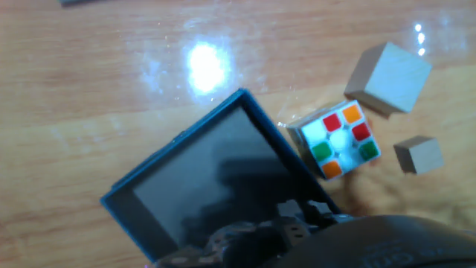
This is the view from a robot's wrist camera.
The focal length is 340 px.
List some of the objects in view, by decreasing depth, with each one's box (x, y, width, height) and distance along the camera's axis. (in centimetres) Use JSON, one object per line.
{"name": "dark blue box", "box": [100, 89, 240, 173], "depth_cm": 34.2}
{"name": "wooden cube", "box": [394, 135, 49, 39], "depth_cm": 33.1}
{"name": "wooden cube", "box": [344, 42, 88, 73], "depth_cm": 30.0}
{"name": "rubik's cube", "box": [287, 100, 94, 79], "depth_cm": 29.5}

